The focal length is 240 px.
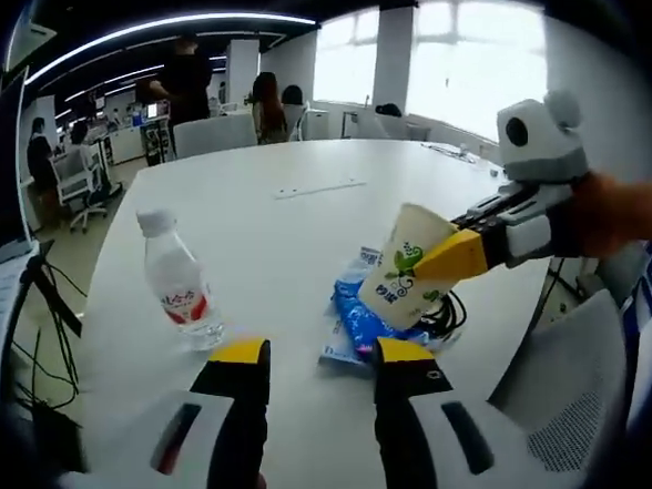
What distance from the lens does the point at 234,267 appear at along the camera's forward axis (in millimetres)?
350

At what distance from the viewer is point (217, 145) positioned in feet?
3.316

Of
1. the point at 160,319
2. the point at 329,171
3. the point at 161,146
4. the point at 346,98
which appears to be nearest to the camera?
the point at 160,319

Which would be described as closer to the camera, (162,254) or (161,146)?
(162,254)

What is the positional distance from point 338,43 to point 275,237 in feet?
14.789

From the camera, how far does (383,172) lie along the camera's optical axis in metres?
0.803

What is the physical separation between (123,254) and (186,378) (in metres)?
0.315

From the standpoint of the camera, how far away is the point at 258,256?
0.377m

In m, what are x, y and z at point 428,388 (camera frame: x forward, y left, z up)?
(0.059, -0.033, -0.046)

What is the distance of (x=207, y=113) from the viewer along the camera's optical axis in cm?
168.6

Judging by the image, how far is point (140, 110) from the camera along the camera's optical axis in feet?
10.522

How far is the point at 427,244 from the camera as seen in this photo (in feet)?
0.470

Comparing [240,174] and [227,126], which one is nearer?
[240,174]

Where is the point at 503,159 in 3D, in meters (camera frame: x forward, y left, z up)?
(0.149, -0.155, 0.072)

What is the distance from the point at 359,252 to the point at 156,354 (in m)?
0.355

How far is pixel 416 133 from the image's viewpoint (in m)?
2.331

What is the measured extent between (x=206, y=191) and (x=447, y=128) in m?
2.672

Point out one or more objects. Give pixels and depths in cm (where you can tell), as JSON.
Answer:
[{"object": "clear water bottle", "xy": [180, 284]}, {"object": "thin white strip", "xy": [315, 187], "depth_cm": 62.8}, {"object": "white table", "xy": [293, 231], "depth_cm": 44.9}, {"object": "paper cup", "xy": [405, 272], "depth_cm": 14.9}, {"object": "grey mesh chair", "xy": [581, 407]}, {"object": "coiled black cable", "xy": [446, 313]}]
